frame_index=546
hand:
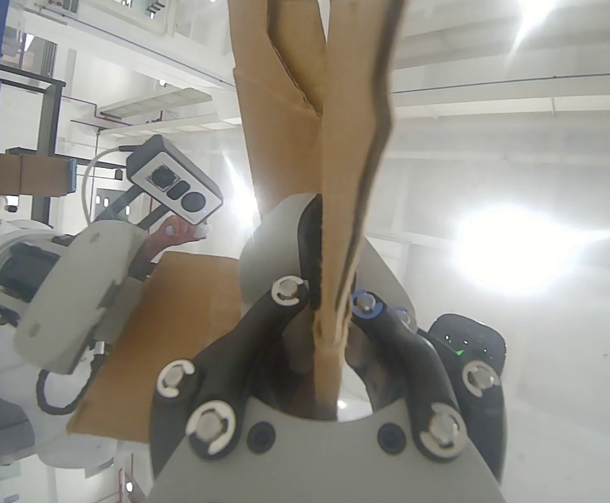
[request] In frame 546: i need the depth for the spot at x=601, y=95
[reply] I'd say 2.51 m.
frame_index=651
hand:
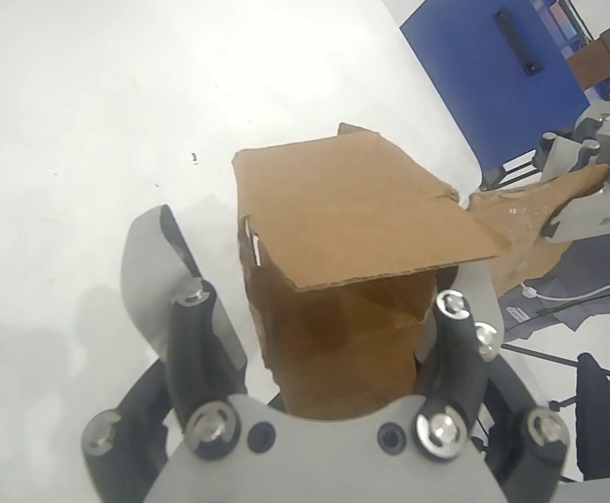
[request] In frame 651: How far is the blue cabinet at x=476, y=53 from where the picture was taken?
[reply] Approximately 0.55 m.
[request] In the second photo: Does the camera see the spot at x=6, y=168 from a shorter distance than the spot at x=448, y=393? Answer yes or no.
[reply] No
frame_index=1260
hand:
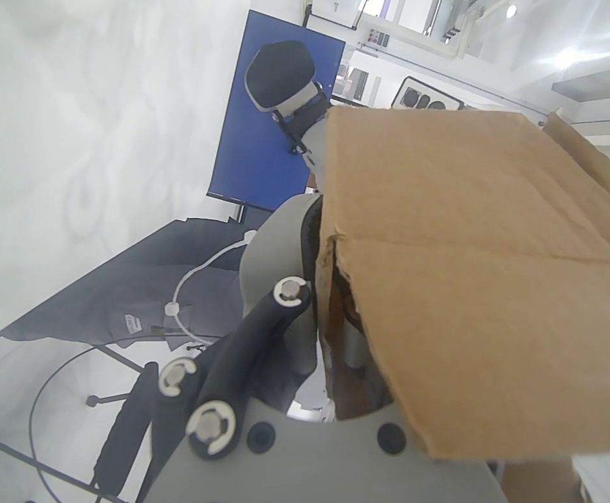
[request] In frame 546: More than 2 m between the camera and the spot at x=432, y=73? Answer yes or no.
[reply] Yes
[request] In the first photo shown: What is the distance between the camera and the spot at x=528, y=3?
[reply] About 2.79 m.
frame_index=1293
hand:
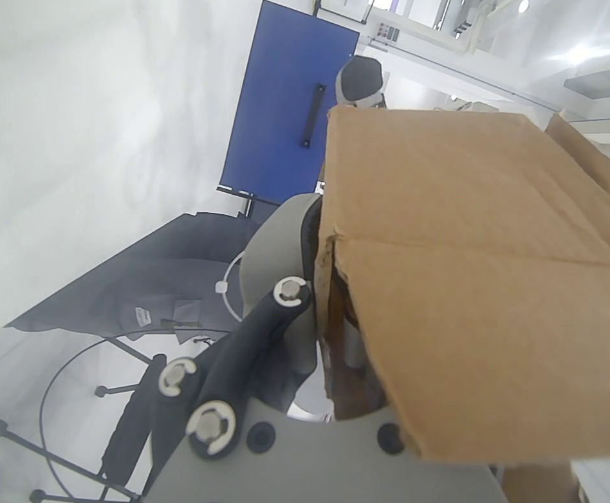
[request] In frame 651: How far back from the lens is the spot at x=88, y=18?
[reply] 0.26 m from the camera.
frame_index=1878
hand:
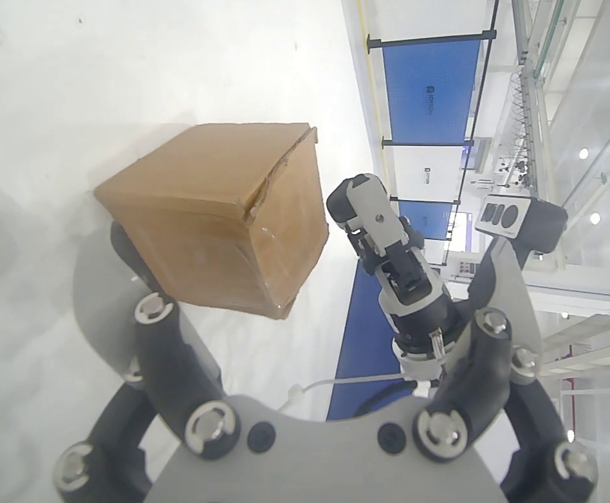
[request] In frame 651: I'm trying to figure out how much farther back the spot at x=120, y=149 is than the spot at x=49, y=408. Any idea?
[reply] Roughly 0.06 m.
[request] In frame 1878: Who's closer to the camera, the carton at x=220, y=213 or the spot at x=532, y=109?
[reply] Going with the carton at x=220, y=213.
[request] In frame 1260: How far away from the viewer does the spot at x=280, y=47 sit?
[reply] Looks like 0.22 m.
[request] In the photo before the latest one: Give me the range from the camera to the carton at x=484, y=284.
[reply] Its depth is about 0.08 m.
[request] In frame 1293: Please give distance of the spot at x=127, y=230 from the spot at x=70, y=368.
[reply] I get 1.62 m.
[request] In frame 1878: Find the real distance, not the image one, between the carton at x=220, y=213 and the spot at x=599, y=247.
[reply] About 7.03 m apart.
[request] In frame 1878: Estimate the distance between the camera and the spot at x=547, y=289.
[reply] It's about 4.86 m away.
